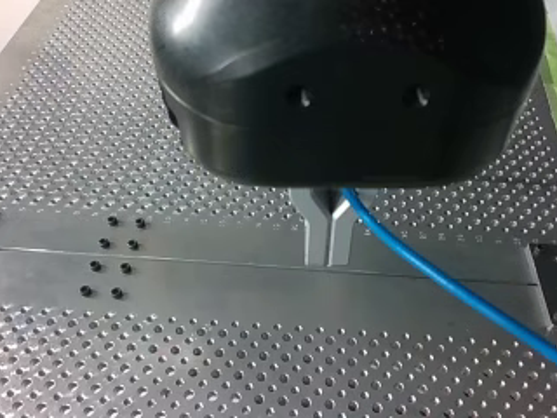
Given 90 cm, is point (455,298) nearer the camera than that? Yep.
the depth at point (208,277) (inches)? 20.9 in from the camera.
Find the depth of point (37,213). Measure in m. Roughly 0.588 m.
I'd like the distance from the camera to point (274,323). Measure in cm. Its depth is about 49.6 cm.
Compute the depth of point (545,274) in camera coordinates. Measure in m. Estimated at 0.532 m.
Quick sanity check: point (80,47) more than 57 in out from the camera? Nope.
